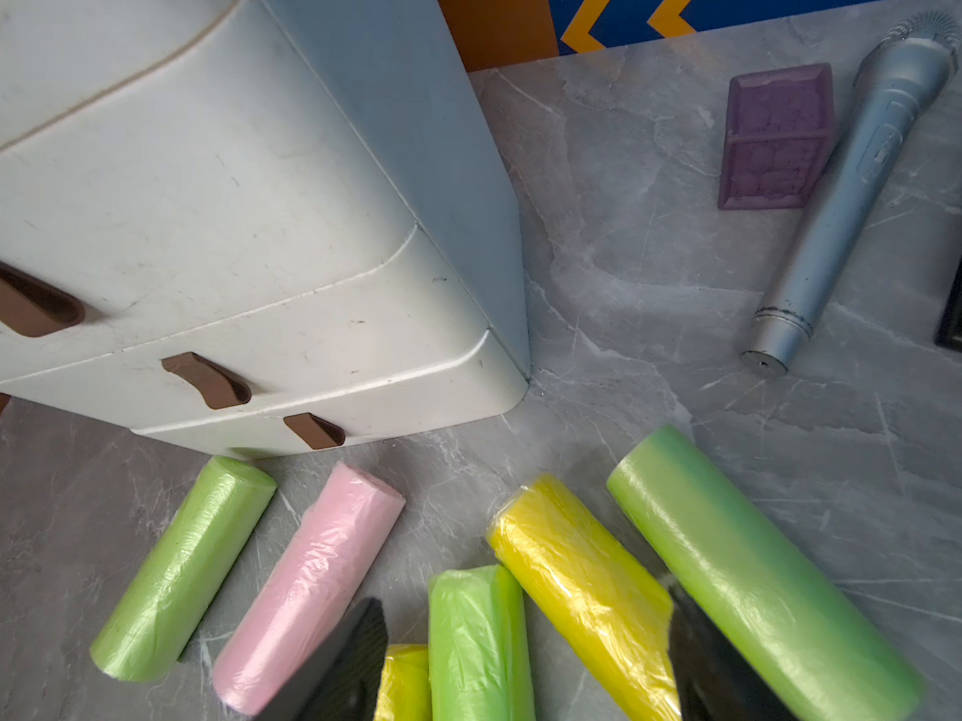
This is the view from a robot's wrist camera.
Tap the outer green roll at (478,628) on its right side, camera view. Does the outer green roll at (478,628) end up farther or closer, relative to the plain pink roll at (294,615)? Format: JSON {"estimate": "closer"}
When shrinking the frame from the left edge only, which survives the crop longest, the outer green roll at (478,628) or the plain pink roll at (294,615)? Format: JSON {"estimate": "the outer green roll"}
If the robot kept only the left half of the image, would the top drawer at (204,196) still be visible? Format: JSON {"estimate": "yes"}
